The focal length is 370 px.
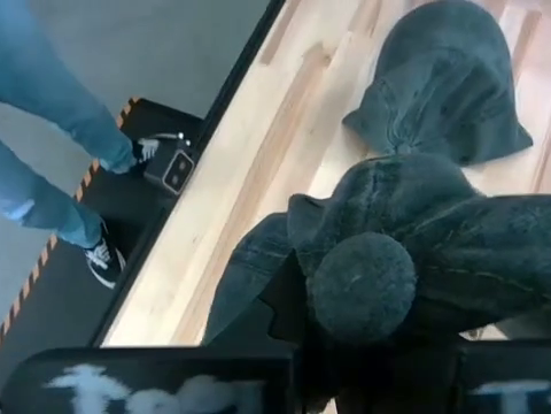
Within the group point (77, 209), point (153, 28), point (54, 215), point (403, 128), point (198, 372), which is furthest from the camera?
point (153, 28)

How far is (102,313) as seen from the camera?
438mm

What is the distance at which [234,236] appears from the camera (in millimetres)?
439

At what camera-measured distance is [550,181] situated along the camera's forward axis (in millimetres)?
409

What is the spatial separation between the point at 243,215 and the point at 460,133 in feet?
0.874

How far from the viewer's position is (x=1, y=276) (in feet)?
4.756

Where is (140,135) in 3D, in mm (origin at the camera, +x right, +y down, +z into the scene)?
(-542, -289, 1512)

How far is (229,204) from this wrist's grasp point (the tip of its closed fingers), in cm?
34.9

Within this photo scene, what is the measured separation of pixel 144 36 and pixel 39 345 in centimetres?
130.9

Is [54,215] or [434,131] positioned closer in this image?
[434,131]

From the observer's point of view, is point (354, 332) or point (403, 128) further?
point (403, 128)

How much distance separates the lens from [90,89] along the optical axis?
5.243 feet

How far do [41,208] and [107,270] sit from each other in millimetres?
429

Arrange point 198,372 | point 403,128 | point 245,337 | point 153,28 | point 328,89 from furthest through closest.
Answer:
1. point 153,28
2. point 328,89
3. point 403,128
4. point 245,337
5. point 198,372

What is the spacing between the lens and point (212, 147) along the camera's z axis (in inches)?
18.66

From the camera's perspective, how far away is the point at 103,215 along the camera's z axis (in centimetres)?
141.6

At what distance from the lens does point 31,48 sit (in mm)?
729

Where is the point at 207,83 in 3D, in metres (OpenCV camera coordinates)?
(-0.278, -0.503, 1.529)

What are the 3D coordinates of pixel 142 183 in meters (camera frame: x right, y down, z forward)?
(-0.504, -0.090, 1.432)

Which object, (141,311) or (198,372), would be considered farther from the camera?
(141,311)

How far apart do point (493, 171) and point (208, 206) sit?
1.094 feet

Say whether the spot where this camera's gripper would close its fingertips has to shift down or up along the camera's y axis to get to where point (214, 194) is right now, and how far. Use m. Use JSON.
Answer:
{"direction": "up", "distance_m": 0.033}

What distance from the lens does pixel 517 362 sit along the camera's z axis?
35 millimetres

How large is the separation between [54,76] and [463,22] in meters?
0.799

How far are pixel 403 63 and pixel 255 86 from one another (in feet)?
0.611

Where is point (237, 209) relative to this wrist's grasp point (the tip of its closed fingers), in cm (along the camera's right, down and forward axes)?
(-5.8, -1.5, 33.9)

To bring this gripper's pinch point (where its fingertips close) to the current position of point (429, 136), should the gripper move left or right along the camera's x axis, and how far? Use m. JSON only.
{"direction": "right", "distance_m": 0.166}
